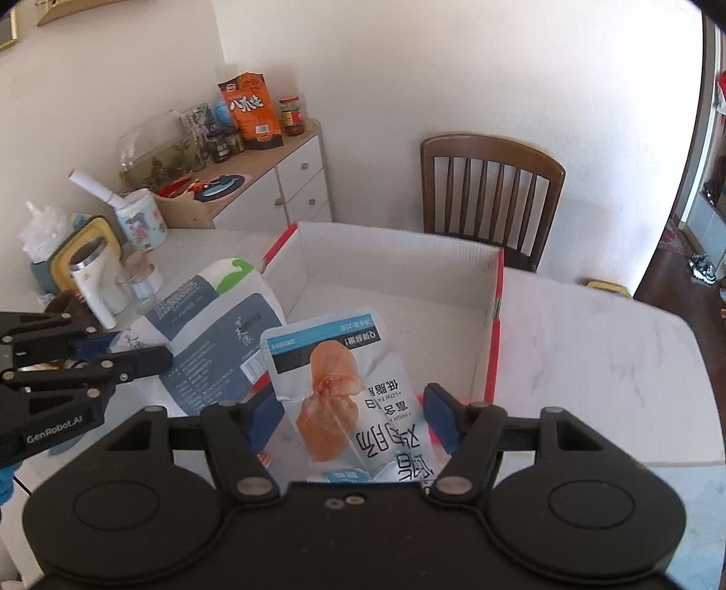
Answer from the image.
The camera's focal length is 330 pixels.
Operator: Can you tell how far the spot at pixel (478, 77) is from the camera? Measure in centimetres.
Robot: 78.0 centimetres
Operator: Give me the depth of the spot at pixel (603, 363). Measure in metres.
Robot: 0.362 metres
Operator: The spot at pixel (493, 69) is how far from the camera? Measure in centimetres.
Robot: 74.4 centimetres
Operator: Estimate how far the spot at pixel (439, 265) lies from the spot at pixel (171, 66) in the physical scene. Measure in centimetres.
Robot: 103.5 centimetres
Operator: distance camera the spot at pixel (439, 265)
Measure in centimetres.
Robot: 42.2 centimetres
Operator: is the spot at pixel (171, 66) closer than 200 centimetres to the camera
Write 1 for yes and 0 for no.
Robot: 1
